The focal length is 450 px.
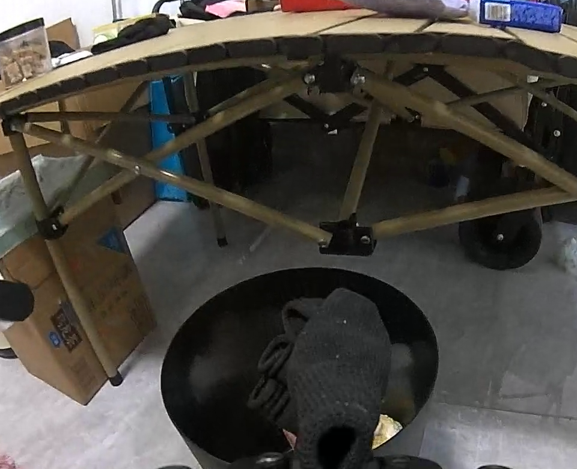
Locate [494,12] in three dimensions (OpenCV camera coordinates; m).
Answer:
(0.163, -0.199, 0.318)

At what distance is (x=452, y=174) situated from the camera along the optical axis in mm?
1198

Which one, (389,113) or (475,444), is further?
(389,113)

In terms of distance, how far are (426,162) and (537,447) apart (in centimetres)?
89.4

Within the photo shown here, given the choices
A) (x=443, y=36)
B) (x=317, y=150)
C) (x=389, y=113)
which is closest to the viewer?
(x=443, y=36)

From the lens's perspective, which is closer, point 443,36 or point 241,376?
point 443,36

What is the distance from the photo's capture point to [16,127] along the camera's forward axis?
17.56 inches

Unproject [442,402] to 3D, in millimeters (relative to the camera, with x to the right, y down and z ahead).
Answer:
(219, 234, 575)

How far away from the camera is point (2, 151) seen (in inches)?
40.03

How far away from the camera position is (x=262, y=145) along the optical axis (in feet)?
3.238

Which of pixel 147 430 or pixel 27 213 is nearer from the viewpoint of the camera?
pixel 27 213

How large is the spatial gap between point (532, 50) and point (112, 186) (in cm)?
40.9

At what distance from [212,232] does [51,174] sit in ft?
1.729

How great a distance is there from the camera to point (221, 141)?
36.11 inches

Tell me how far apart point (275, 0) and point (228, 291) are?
693 mm

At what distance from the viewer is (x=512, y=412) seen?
538mm

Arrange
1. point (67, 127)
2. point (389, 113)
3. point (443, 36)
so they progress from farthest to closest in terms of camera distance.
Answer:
1. point (67, 127)
2. point (389, 113)
3. point (443, 36)

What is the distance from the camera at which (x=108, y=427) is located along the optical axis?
609 mm

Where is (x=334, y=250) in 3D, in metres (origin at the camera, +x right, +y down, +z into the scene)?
(0.040, 0.014, 0.391)

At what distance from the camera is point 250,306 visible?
0.423 m

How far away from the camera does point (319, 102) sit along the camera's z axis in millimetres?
885

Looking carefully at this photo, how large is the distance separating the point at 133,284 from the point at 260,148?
1.383ft

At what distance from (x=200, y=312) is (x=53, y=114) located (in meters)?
0.342
